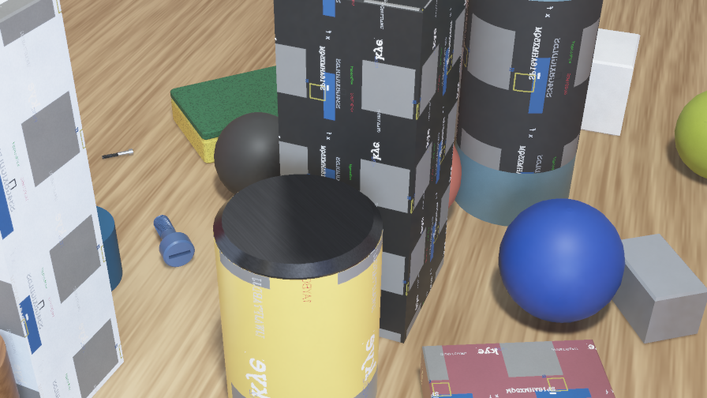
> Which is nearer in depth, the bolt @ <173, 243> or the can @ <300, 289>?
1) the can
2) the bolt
1
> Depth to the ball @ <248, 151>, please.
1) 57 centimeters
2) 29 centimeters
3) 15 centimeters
1
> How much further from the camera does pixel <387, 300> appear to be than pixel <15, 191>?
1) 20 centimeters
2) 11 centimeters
2
